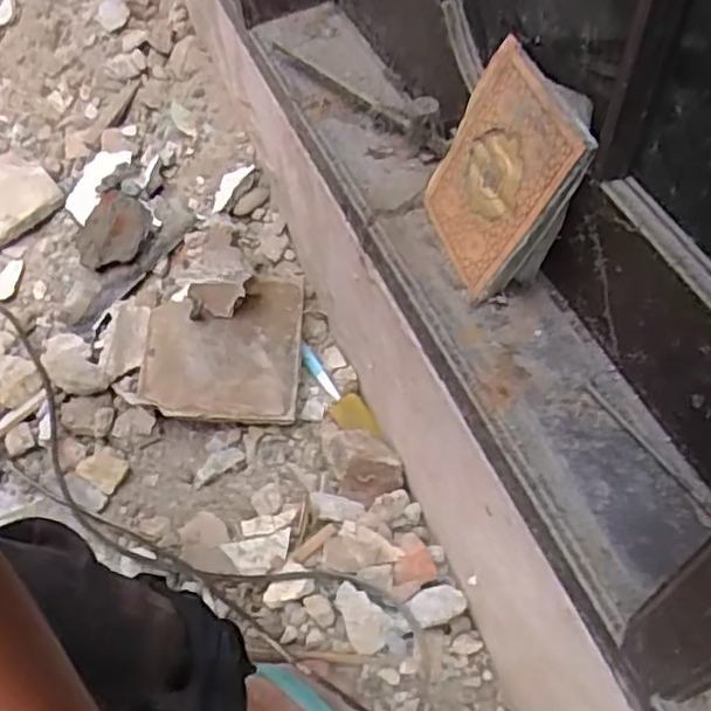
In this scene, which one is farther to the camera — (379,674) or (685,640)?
(379,674)

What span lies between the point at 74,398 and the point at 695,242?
2.531 ft

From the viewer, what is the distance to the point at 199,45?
43.47 inches

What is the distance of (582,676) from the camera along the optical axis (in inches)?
20.63

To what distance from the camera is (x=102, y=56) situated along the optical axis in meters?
1.209

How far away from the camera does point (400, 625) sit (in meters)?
0.783

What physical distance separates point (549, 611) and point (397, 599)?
0.280 m

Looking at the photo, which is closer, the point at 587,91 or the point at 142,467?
the point at 587,91

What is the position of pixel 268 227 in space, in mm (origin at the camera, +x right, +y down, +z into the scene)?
(-123, -181, 1038)

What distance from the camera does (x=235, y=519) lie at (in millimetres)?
891

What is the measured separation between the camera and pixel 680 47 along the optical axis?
1.309ft

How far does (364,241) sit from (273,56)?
25.4 centimetres

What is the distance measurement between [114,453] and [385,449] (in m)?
0.347

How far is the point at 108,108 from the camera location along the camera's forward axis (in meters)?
1.256

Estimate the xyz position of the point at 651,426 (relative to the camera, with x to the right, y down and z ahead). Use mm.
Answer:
(211, 50, 525)

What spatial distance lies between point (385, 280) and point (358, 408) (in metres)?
0.296

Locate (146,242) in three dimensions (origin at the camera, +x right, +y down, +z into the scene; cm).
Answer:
(-29.2, -15.8, 103.0)

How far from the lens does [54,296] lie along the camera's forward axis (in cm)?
108.9

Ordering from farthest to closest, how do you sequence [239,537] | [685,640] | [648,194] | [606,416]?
1. [239,537]
2. [606,416]
3. [648,194]
4. [685,640]

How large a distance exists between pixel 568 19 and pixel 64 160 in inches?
37.32

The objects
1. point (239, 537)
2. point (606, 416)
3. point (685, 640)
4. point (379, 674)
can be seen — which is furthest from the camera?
point (239, 537)

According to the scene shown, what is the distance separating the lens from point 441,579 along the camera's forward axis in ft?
2.664

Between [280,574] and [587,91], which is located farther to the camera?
[280,574]
